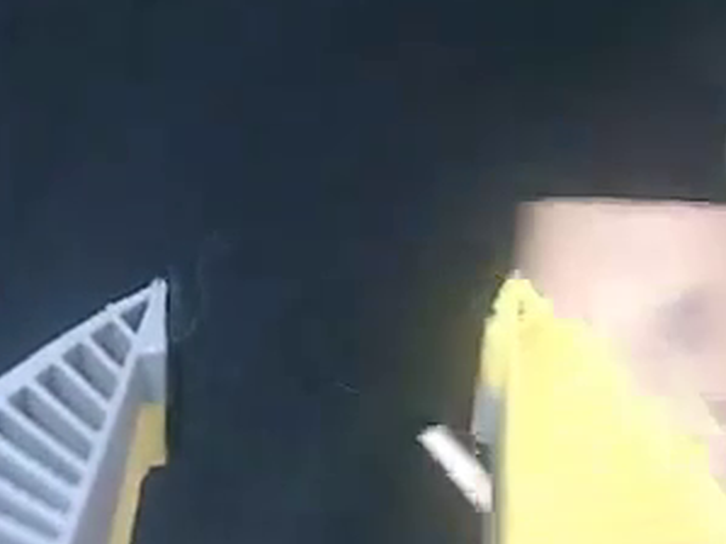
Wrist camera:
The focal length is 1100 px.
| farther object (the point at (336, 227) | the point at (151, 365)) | the point at (336, 227) |
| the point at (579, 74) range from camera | 26.7 cm |
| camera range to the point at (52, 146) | 26.1 cm |
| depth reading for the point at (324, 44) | 26.2 cm |
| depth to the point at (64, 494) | 9.7 cm |
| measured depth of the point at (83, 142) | 26.2 cm |
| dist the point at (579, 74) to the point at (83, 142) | 12.1 cm |
